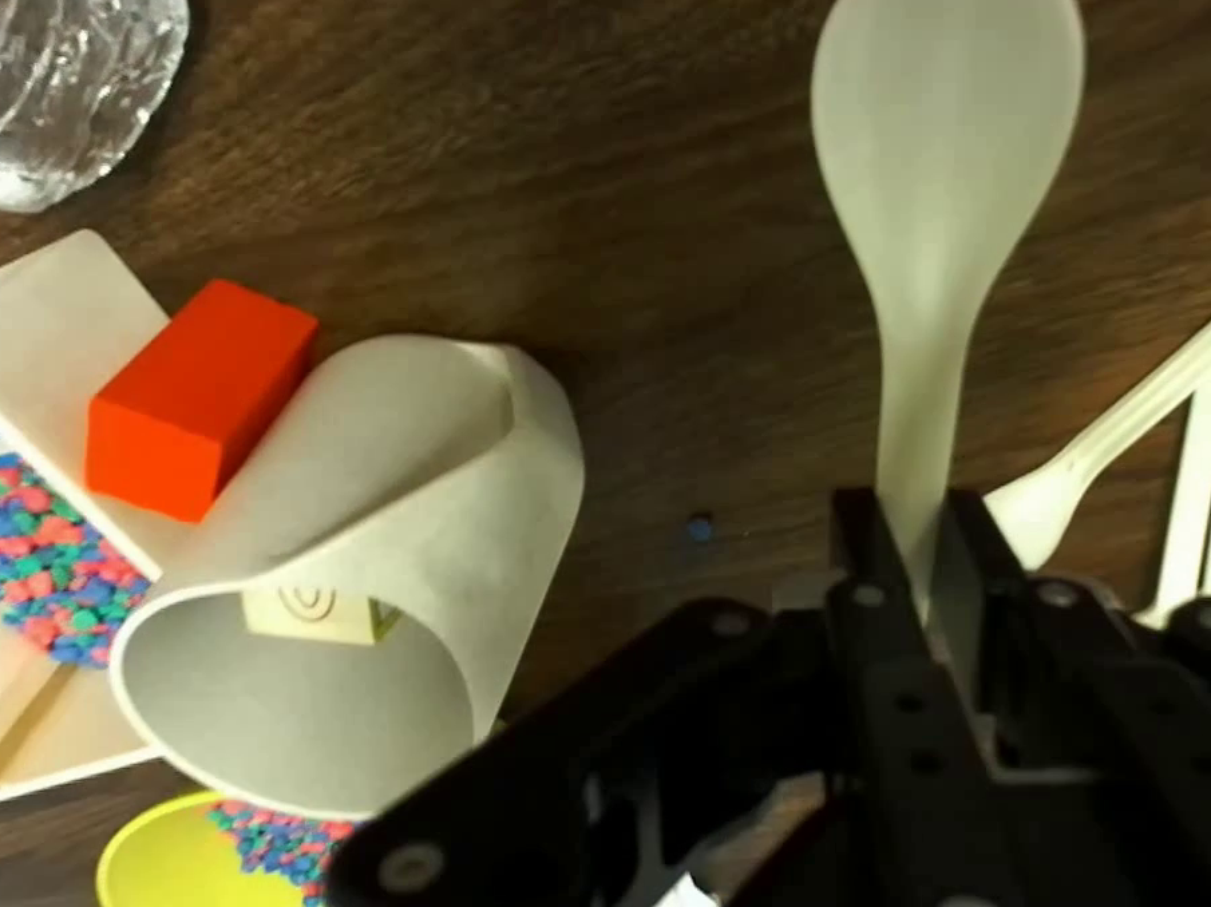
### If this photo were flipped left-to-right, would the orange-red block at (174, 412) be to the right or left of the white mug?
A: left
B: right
B

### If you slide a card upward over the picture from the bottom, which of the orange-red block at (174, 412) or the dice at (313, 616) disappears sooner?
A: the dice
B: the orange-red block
A

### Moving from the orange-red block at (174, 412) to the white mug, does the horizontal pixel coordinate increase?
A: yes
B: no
A

